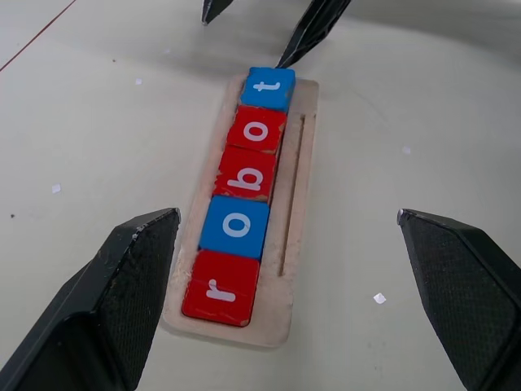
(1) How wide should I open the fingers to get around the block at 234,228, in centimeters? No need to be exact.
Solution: Around 3 centimeters.
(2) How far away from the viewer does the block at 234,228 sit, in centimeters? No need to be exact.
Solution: Around 16 centimeters.
